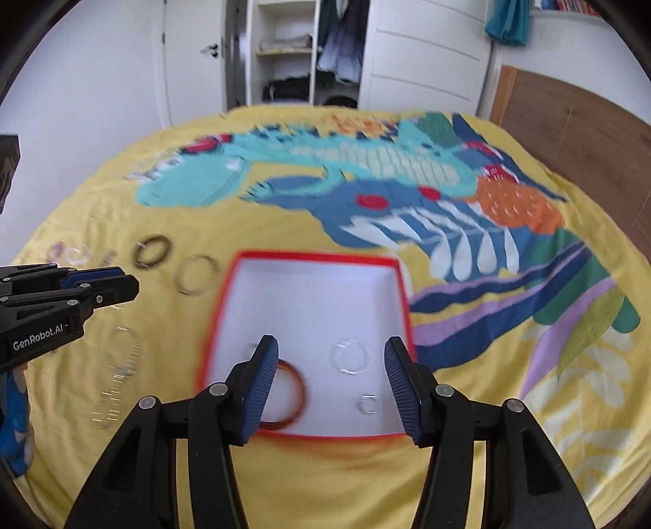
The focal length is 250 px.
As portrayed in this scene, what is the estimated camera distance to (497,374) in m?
0.233

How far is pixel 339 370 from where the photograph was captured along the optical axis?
252 mm

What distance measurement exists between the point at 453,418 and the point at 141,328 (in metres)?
0.350

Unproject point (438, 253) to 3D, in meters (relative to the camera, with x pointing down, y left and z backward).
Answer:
(-0.038, -0.166, -0.365)

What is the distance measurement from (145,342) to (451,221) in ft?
1.726

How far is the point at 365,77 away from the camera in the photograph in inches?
41.92

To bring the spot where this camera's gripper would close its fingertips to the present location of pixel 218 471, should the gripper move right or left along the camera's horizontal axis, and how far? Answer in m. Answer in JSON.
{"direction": "left", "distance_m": 0.029}

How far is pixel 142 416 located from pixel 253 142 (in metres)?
0.750

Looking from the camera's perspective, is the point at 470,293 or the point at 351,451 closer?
the point at 351,451

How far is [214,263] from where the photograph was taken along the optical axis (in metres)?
0.341

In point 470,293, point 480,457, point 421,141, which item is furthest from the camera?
point 421,141

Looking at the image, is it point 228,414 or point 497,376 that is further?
point 497,376

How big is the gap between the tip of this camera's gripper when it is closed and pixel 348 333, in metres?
0.154

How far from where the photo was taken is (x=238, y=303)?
0.296 metres

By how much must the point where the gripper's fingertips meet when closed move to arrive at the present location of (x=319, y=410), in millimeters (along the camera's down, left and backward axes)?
(94, 13, -93)

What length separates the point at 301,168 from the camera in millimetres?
524

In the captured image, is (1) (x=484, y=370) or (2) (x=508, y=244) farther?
(2) (x=508, y=244)

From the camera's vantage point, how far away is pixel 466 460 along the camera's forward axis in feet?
0.150

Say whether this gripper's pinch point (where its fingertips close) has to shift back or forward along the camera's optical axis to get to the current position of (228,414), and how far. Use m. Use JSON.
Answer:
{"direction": "back", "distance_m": 0.061}

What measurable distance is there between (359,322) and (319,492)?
0.630ft

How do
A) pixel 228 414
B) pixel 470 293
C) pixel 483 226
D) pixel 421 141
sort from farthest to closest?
pixel 421 141 > pixel 483 226 > pixel 470 293 > pixel 228 414

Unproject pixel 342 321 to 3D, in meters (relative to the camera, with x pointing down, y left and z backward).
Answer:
(0.051, -0.013, -0.289)

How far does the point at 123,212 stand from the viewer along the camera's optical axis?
0.415 m

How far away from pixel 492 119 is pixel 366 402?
1465 mm

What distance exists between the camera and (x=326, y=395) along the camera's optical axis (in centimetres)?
23.4

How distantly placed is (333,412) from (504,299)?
0.912 ft

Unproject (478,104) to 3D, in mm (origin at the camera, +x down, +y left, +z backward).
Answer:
(-1093, -928, -1094)
